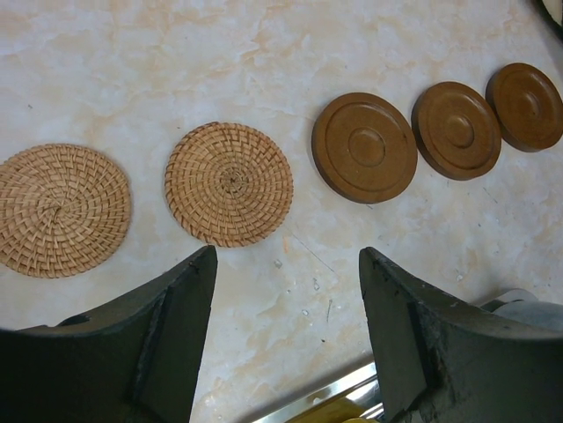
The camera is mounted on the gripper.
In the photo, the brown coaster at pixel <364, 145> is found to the right of the gripper.
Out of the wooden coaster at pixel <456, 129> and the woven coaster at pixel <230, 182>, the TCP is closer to the woven coaster.
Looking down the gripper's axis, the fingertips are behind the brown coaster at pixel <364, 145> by 182 mm.
